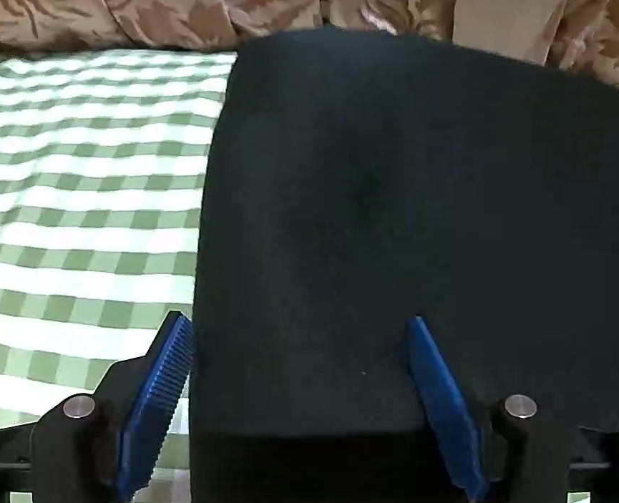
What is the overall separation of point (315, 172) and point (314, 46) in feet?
0.285

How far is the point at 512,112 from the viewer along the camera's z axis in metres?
0.189

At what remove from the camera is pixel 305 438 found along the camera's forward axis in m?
0.107

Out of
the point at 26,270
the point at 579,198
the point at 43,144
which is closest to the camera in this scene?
the point at 579,198

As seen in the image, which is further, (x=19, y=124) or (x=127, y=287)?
(x=19, y=124)

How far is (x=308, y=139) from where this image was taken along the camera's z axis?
0.168 m

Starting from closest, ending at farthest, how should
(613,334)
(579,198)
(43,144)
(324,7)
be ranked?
1. (613,334)
2. (579,198)
3. (43,144)
4. (324,7)

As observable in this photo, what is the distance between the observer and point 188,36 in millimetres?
334

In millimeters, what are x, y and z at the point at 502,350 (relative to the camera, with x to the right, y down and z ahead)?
(60, 32, 126)

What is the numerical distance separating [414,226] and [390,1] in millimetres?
263

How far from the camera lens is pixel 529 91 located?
0.200 metres

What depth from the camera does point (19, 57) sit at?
328 mm

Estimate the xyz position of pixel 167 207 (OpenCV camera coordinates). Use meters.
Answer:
(-0.074, -0.022, 0.223)

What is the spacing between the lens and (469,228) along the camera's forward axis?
15.2 centimetres

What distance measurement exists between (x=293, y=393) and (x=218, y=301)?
0.037 metres

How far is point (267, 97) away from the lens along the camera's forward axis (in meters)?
0.185

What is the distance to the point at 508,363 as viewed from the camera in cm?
12.4

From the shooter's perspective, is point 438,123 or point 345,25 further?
point 345,25

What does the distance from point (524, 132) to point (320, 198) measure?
0.107m

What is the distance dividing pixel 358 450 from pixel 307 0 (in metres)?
0.314

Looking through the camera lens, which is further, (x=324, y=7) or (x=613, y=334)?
(x=324, y=7)

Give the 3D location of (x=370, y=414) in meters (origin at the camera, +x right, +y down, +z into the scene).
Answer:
(0.016, 0.043, 0.109)

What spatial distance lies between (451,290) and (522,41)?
30.6 cm
